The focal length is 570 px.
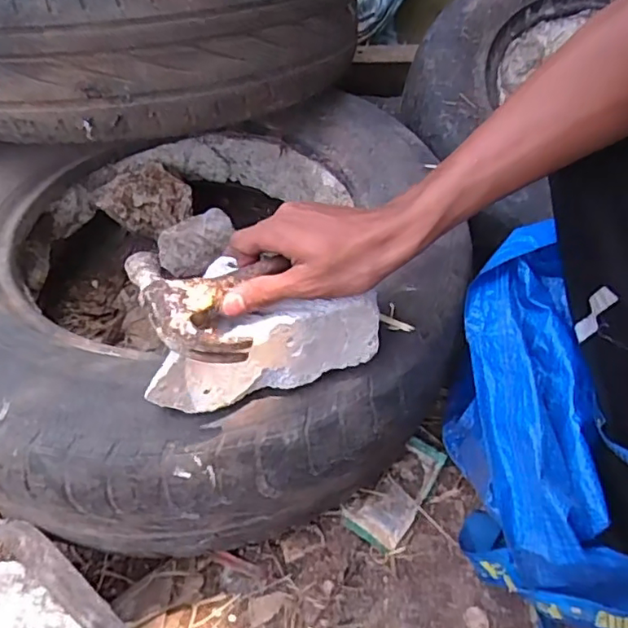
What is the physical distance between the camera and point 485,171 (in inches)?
14.86

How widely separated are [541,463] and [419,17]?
3.025ft

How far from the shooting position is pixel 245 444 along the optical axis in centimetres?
45.1

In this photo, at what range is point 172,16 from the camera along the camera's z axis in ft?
1.73

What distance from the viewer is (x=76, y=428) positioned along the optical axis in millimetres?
439

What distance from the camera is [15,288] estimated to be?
56.7 cm

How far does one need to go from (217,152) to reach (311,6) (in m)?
0.26

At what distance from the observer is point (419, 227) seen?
0.40 m

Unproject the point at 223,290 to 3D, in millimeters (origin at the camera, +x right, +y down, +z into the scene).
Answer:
(-63, -18, 403)

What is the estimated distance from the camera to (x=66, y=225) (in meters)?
0.74

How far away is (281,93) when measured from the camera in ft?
2.08

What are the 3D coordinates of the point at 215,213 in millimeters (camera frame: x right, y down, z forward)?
(-132, -136, 759)

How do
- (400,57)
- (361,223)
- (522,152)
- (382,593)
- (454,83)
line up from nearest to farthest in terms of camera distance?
1. (522,152)
2. (361,223)
3. (382,593)
4. (454,83)
5. (400,57)

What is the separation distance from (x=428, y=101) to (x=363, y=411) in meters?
0.46

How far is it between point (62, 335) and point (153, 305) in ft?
0.59

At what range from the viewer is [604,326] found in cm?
47.9

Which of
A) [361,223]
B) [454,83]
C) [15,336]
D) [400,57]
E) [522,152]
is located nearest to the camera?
[522,152]

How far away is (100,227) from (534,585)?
2.298 ft

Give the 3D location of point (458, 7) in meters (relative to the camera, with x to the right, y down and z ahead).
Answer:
(0.216, -0.456, 0.794)

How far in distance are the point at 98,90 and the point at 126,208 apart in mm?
214

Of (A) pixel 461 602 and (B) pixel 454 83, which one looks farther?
(B) pixel 454 83

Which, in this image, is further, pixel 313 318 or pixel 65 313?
pixel 65 313
